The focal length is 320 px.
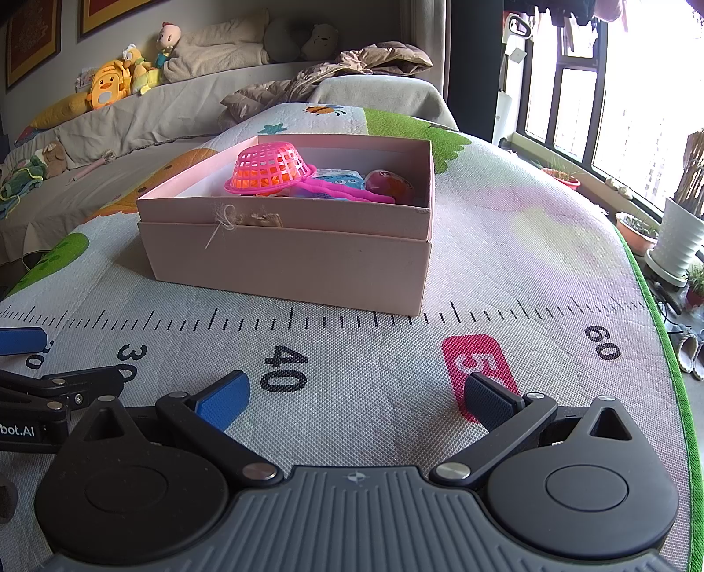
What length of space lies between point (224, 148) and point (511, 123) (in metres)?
3.764

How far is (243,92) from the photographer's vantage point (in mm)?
874

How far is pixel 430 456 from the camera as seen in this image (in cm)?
12.6

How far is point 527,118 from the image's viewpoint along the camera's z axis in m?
2.997

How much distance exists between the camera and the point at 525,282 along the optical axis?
0.226m

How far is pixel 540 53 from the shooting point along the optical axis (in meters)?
2.348

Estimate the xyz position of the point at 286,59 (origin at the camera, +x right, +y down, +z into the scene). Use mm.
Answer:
(-285, -962, 1058)

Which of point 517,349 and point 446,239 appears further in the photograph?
point 446,239

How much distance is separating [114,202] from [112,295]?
0.883 feet

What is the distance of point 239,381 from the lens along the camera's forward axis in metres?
0.127

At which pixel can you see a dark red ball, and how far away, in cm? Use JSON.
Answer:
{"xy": [387, 185], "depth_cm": 28.0}

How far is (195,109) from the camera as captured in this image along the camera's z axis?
108.3 cm

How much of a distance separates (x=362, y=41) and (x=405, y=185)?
48.00 inches

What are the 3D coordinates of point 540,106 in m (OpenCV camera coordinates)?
(1.988, -2.049, 2.693)

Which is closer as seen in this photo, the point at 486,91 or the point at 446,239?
the point at 446,239

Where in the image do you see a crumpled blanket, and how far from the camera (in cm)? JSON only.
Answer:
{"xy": [334, 71], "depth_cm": 63.8}

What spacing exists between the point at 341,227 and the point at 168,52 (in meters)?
1.617

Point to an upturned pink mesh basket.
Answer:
(270, 169)

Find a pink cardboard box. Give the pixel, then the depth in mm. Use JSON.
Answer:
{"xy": [290, 260], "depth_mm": 185}

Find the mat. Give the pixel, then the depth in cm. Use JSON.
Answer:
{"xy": [505, 263], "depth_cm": 24.6}

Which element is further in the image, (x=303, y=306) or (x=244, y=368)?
(x=303, y=306)

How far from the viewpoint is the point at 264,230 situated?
6.91 inches

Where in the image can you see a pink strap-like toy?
(347,191)
